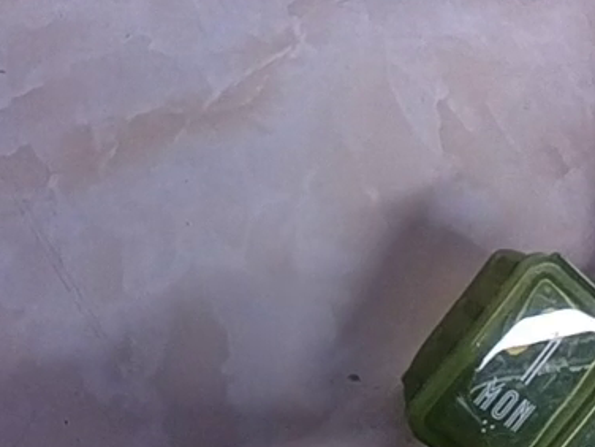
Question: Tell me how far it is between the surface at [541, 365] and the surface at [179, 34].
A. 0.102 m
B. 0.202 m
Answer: A. 0.102 m

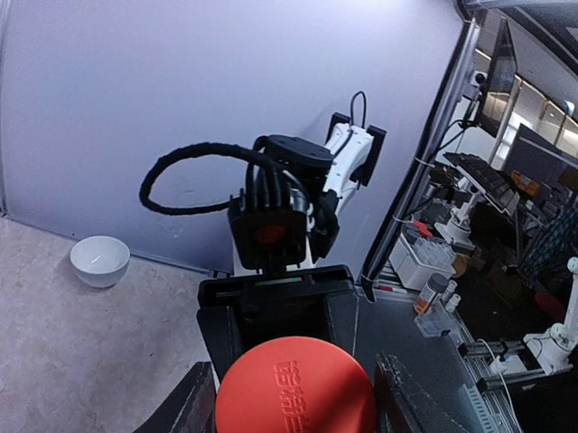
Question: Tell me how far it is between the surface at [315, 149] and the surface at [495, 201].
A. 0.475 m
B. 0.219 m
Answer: A. 0.475 m

